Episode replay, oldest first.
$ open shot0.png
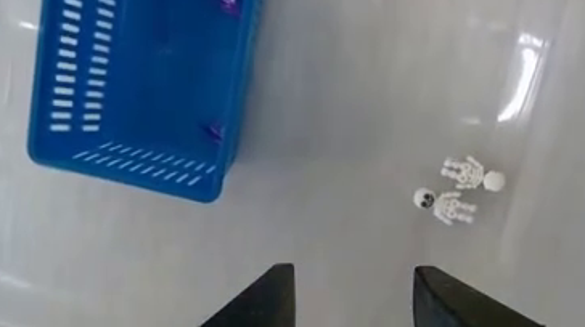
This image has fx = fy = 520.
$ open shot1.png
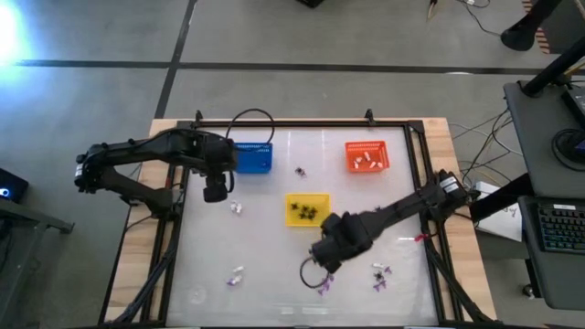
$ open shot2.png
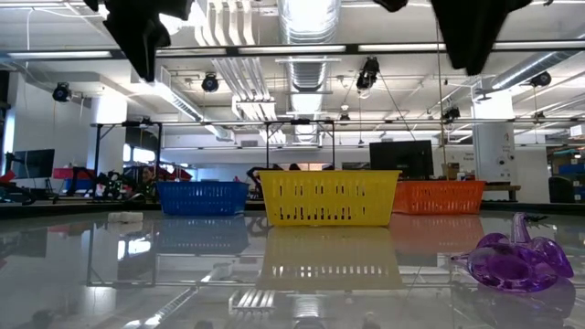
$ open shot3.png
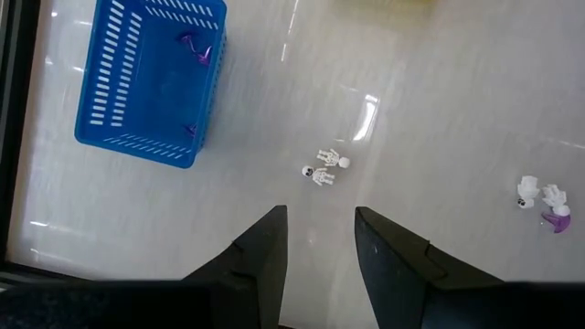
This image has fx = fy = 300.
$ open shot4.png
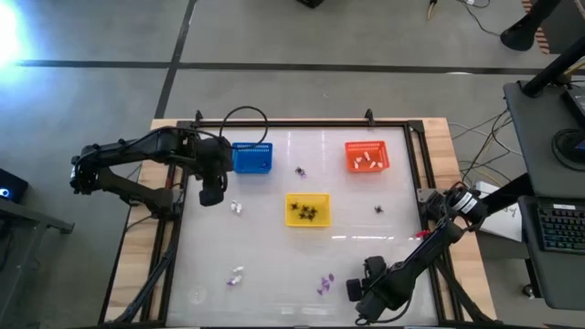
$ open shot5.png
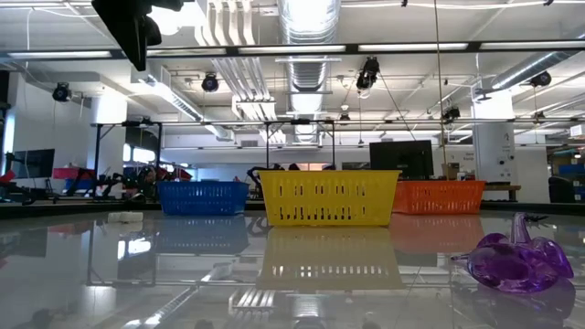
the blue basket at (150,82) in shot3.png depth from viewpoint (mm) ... 315
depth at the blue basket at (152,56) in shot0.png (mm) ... 328
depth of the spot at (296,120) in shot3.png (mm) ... 318
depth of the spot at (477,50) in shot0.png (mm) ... 291
